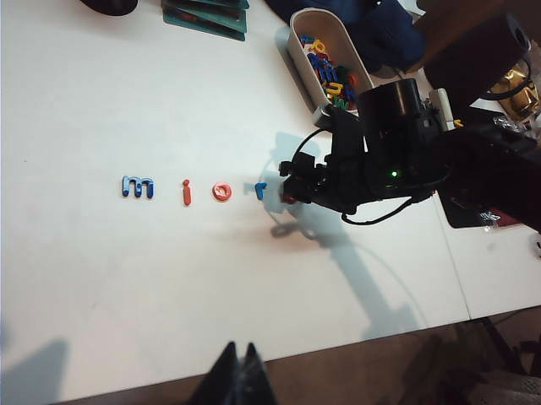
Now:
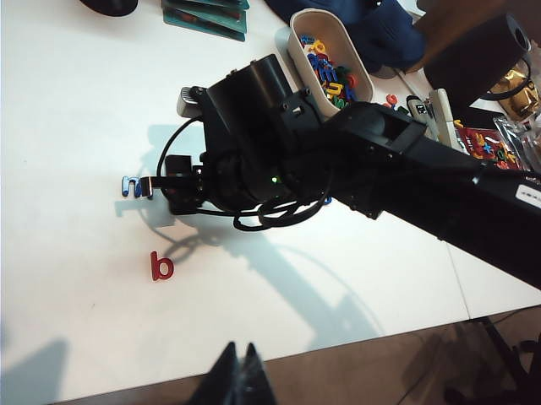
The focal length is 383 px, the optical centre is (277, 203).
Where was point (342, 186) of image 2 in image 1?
moved
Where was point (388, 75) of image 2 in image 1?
[388, 75]
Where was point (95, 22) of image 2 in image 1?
[96, 22]
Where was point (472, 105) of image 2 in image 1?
[472, 104]
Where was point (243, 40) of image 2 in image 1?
[242, 39]
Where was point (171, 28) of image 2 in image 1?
[172, 28]
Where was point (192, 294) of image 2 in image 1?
[192, 293]
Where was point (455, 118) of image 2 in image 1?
[455, 118]
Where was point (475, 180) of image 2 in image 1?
moved
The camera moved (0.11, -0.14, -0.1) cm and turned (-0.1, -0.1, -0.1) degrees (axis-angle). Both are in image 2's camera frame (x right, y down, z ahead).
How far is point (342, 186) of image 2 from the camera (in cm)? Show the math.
Same point in image 1: it moved, so can't triangulate
Estimated depth: about 26.0 cm
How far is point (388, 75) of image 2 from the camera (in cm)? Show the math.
Same point in image 1: (388, 75)
Lens distortion: small
Corrected for the turn = (388, 75) rotated by (0.1, 0.1, 0.1) degrees = (389, 74)
Parallax in x = 389 - 388 = 1 px, too small to triangulate
Estimated depth: about 78.4 cm
